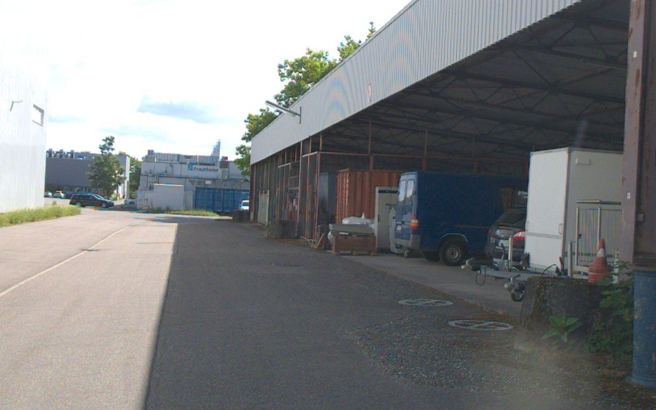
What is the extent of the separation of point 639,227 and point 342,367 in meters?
3.64

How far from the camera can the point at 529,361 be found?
27.5 feet

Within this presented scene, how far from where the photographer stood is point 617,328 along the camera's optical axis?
866cm

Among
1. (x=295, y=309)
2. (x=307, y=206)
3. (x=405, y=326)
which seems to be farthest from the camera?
(x=307, y=206)

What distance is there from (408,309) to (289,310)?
1773 mm

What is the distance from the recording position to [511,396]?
22.8ft

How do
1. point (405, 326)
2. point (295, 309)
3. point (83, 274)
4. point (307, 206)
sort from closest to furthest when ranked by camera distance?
point (405, 326)
point (295, 309)
point (83, 274)
point (307, 206)

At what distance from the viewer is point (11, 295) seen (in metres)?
13.4

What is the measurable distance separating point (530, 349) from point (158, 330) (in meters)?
4.19

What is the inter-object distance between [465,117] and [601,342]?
2449 centimetres

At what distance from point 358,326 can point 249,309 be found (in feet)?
6.37

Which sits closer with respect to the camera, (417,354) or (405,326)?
(417,354)

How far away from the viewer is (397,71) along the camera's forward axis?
19.6 m

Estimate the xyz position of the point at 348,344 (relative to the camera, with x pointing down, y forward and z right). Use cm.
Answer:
(145, 940, 22)

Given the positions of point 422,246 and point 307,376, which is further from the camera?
point 422,246

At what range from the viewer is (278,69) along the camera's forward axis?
72.8 metres

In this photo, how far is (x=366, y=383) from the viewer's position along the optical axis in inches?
290

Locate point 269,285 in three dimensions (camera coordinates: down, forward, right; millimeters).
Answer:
(1393, 15470, -1052)

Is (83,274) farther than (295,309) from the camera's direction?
Yes

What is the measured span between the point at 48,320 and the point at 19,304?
1.80 metres

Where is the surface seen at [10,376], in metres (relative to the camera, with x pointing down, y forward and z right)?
(1.41, 7.32, -2.74)

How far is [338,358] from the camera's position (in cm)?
848

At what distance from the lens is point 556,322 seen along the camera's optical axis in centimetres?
870
